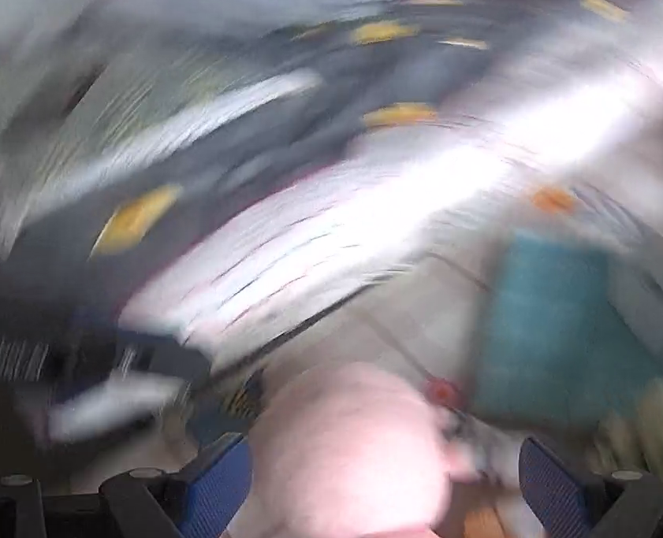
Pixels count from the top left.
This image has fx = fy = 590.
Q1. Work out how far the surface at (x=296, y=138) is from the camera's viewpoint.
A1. The surface at (x=296, y=138) sits about 50.0 centimeters away.

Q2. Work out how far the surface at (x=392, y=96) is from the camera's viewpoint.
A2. The surface at (x=392, y=96) sits about 51.1 centimeters away.

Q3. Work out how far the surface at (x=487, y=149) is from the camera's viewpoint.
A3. The surface at (x=487, y=149) sits about 41.4 centimeters away.

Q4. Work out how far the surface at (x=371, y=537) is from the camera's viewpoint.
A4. The surface at (x=371, y=537) sits about 21.5 centimeters away.

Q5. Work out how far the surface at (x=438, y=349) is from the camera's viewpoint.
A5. The surface at (x=438, y=349) sits about 35.3 centimeters away.

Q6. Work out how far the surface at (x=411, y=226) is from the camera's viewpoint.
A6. The surface at (x=411, y=226) sits about 38.4 centimeters away.

